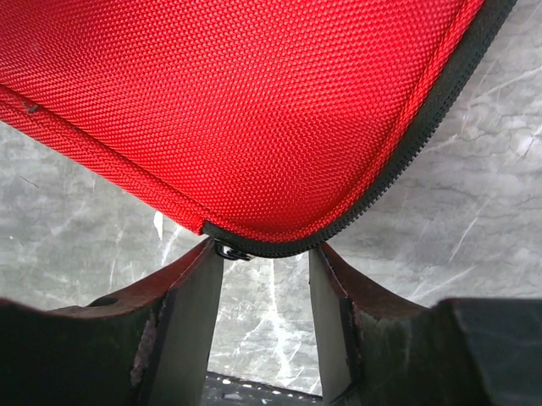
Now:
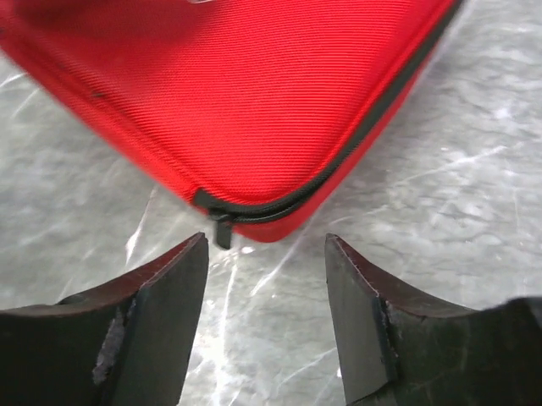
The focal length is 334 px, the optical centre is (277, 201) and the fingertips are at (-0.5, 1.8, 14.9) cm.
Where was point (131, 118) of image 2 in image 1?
[95, 137]
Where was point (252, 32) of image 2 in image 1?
out of view
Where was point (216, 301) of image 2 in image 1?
[261, 269]
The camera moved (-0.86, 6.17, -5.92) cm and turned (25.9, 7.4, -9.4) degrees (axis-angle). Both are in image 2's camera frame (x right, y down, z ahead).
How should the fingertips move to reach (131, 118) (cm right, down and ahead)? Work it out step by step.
Same point in image 1: (95, 137)
Lens distortion: small
With the camera's turn undone = (95, 137) rotated by (-25.9, -7.4, 9.4) degrees = (37, 256)
Shift in y = 256 - 118 = 138 px
Pixels from centre = 256 - 201 = 55 px
Depth = (focal length * move down - pixels from centre * move ahead) / shift = (334 * 6.17 - 55 * (-5.92)) / 138 = (2060.78 - (-325.6)) / 138 = 2386.38 / 138 = 17.3 cm
Right of the camera = (x - centre x) * depth / focal length = (131 - 277) * 17.3 / 334 = -7.6 cm
Down from the camera = (y - centre y) * depth / focal length = (118 - 201) * 17.3 / 334 = -4.3 cm
Offset = (right, down, depth) - fingertips = (-7.6, -4.3, 17.3) - (-0.5, 1.8, 14.9) = (-7.1, -6.1, 2.4) cm
If I closed now, would that point be between the fingertips? no
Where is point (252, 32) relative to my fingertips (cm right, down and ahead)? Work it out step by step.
Same point in image 1: out of view, so can't triangulate
Depth ~ 17.8 cm
Right of the camera = (x - centre x) * depth / focal length = (252 - 277) * 17.8 / 334 = -1.3 cm
Down from the camera = (y - centre y) * depth / focal length = (32 - 201) * 17.8 / 334 = -9.0 cm
Offset = (right, down, depth) - fingertips = (-1.3, -9.0, 17.8) - (-0.5, 1.8, 14.9) = (-0.8, -10.8, 2.9) cm
If I closed now, would that point be between the fingertips? no
